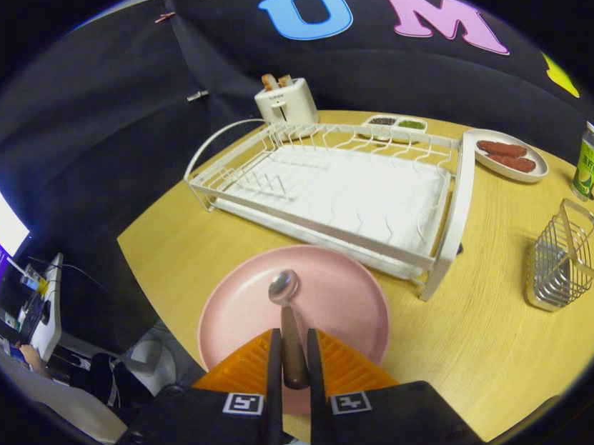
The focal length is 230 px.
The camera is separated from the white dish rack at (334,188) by 35.7 centimetres.
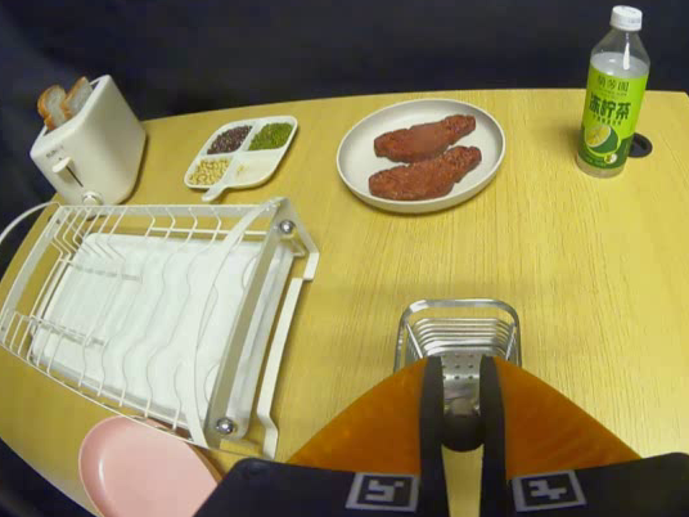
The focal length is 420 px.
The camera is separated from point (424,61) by 60.1 centimetres.
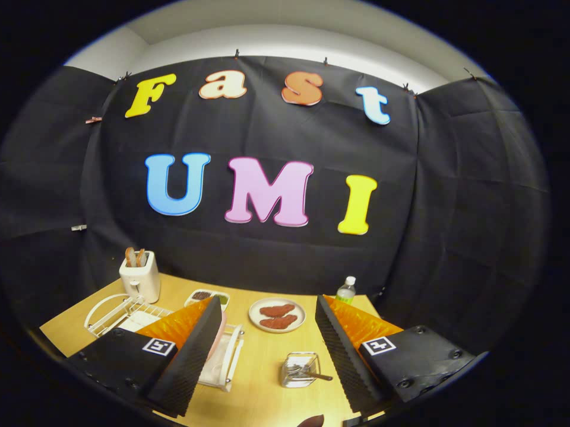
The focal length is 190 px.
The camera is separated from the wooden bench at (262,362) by 36.4 centimetres.
